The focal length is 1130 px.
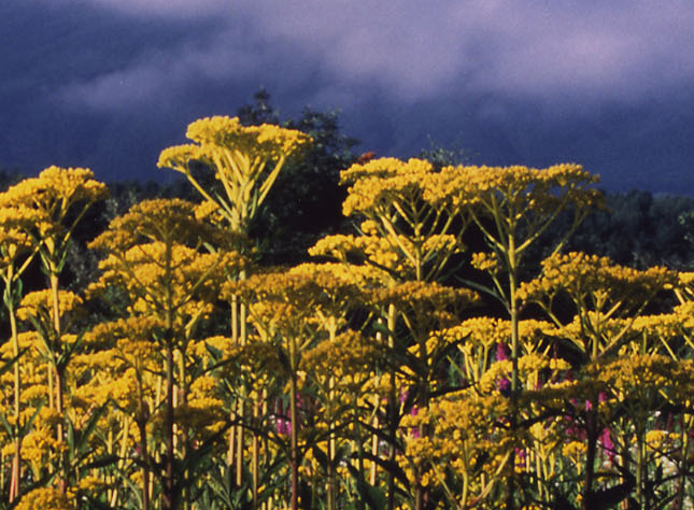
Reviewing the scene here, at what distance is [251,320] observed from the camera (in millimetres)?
4944

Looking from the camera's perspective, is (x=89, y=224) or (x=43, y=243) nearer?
(x=43, y=243)

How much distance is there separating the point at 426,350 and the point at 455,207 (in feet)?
2.26

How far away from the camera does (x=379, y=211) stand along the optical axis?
486 centimetres

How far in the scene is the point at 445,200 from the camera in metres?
4.56

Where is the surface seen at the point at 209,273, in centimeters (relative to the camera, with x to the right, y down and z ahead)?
(-51, 7, 414)

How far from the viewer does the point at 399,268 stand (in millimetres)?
4722

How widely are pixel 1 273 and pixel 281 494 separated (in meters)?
1.64

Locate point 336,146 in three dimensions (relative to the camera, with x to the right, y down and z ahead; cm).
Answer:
(-26, -245, 2548)

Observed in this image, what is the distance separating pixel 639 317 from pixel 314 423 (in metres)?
1.73

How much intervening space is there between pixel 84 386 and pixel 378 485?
1.48m

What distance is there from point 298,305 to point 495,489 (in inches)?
34.8

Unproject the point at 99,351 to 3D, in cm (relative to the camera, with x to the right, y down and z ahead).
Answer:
(-114, 44, 520)

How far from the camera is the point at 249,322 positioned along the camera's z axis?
17.0 ft

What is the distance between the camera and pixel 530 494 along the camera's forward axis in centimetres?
509

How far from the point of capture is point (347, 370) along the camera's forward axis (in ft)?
13.4

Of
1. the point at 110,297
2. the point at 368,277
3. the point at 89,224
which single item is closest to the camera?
the point at 368,277

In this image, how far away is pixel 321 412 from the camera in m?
4.54

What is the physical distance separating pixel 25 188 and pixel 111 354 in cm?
77

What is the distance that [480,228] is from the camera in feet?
14.2

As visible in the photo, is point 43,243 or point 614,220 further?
point 614,220

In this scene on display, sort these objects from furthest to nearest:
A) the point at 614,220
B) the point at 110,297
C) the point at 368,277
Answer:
the point at 614,220, the point at 110,297, the point at 368,277

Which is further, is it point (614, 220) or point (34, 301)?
point (614, 220)
